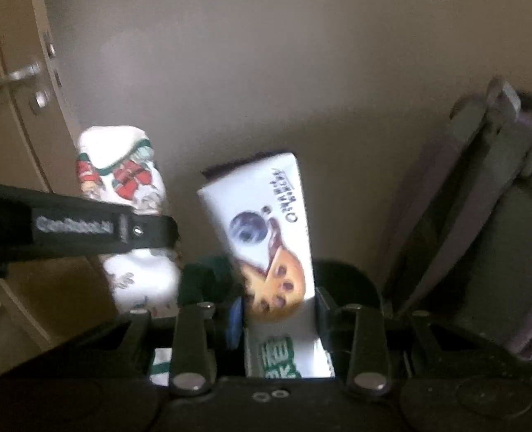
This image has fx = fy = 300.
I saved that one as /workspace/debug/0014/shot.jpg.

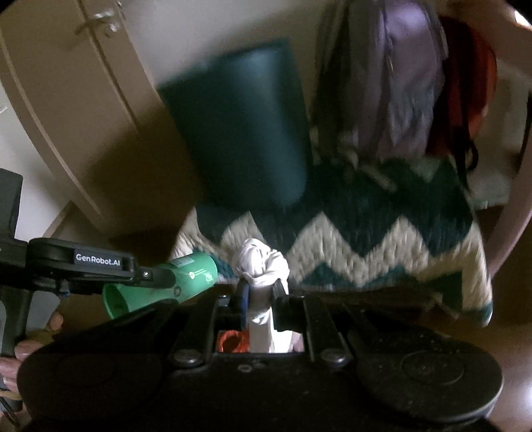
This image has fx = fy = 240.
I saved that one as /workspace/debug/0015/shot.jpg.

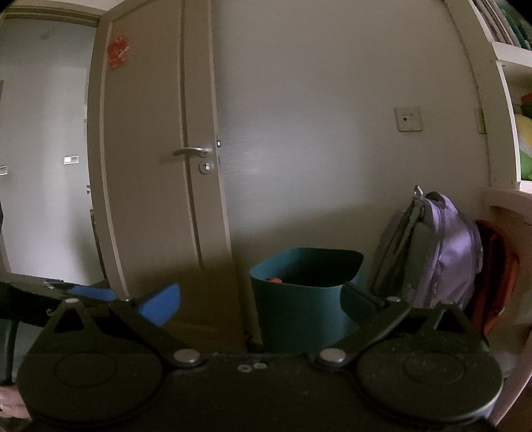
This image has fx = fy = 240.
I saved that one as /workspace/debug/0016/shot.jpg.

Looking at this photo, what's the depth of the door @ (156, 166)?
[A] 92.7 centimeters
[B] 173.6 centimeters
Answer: A
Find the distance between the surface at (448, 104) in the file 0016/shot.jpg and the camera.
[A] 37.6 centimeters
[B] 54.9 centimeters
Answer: B
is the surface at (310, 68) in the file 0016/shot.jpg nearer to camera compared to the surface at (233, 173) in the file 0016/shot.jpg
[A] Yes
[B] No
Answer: A
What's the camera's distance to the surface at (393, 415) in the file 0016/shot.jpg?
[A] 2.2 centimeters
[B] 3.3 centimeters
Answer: B
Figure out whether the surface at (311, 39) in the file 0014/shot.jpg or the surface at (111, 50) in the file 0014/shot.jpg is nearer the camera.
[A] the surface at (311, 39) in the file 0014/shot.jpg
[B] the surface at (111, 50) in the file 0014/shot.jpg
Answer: A
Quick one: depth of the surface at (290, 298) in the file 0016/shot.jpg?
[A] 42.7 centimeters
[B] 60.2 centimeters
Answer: A
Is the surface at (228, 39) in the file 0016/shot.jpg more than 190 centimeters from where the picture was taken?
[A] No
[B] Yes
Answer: A
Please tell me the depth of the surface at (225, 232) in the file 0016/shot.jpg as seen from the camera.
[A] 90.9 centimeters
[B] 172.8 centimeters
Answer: A
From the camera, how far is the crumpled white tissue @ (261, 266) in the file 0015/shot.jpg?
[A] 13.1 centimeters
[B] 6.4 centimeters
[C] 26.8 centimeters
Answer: A
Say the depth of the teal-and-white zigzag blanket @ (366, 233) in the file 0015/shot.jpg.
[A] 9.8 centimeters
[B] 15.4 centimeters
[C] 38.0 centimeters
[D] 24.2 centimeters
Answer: C
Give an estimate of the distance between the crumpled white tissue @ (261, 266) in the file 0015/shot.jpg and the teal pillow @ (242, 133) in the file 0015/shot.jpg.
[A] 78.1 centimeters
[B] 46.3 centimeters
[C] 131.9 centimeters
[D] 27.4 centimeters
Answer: D
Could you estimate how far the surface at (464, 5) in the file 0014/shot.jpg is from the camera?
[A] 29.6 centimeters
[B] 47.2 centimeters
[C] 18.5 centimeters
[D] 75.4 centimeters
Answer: A
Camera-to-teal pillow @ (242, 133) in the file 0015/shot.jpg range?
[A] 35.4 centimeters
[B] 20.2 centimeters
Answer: A
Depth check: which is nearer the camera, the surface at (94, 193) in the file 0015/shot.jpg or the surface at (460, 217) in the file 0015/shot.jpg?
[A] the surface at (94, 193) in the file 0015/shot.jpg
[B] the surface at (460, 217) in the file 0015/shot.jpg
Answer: B
